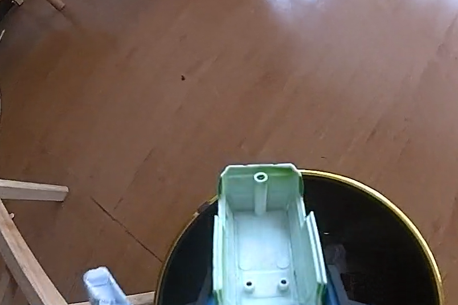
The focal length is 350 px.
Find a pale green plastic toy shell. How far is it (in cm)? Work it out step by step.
Pixel: (265, 270)
Edges: (212, 269), (324, 265)
Span in pixels = sqrt((324 - 212)^2 + (269 - 265)^2) = 112 px
Physical span ≈ 3.7 cm
Depth = focal length * physical span / span in pixels = 350 * 3.7 / 112 = 11.6 cm
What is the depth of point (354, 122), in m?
0.571
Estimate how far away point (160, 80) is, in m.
0.718
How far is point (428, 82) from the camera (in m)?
0.556
